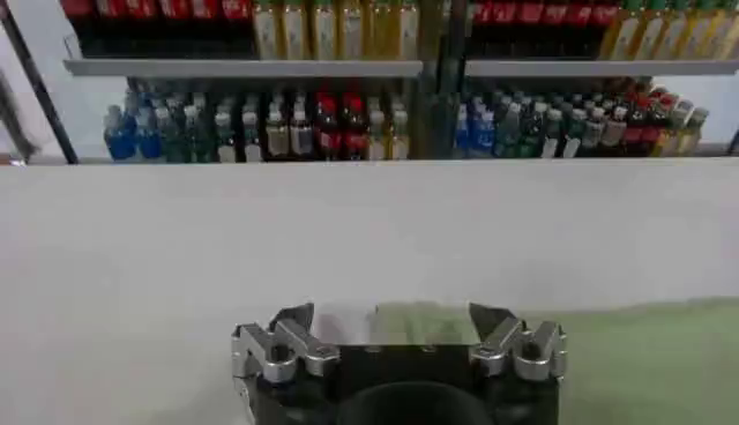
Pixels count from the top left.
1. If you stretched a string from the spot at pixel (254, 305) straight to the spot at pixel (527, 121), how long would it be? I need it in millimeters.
About 1121 mm apart.
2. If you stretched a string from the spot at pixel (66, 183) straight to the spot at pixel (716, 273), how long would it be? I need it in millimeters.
About 533 mm apart.
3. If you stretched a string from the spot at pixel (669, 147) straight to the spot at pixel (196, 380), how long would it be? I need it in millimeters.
About 1533 mm apart.
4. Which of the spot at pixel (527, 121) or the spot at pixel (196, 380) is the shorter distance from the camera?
The spot at pixel (196, 380) is the nearer one.
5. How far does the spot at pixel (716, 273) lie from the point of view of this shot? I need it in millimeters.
274 mm or so.
